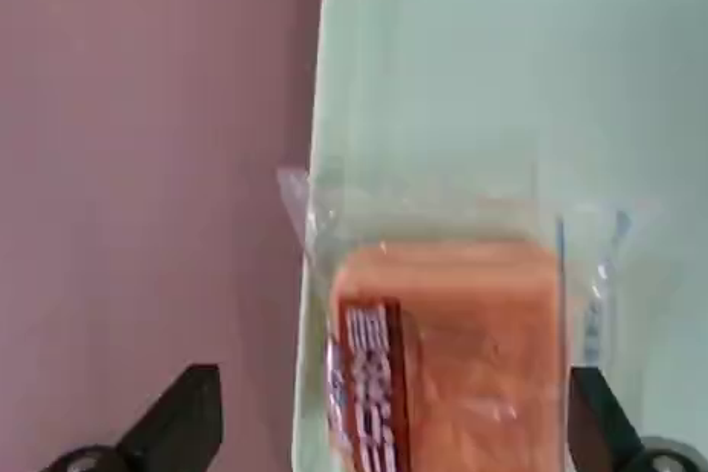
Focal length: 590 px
Query: How far is the bread pack at column 450, row 365 from the end effector fingertips? (Unit: cm)
Result: Estimated at 2 centimetres.
